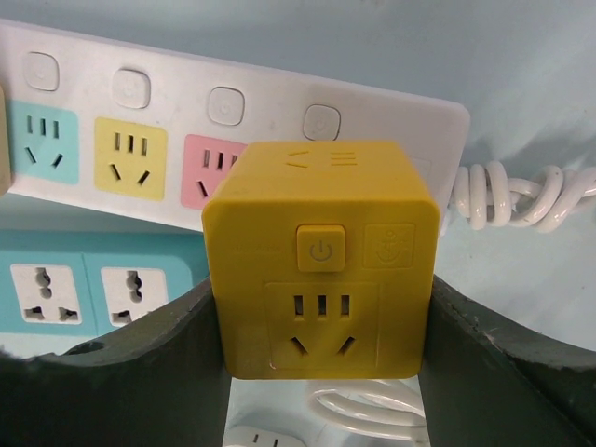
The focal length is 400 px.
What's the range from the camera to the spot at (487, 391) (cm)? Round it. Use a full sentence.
The spot at (487, 391) lies at roughly 7 centimetres from the camera.
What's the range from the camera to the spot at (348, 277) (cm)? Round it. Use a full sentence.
The spot at (348, 277) lies at roughly 10 centimetres from the camera.
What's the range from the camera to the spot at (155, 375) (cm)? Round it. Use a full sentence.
The spot at (155, 375) lies at roughly 7 centimetres from the camera.
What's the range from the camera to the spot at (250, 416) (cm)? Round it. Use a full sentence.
The spot at (250, 416) lies at roughly 26 centimetres from the camera.
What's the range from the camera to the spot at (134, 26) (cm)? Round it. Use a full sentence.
The spot at (134, 26) lies at roughly 20 centimetres from the camera.
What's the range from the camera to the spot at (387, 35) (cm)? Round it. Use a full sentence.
The spot at (387, 35) lies at roughly 18 centimetres from the camera.
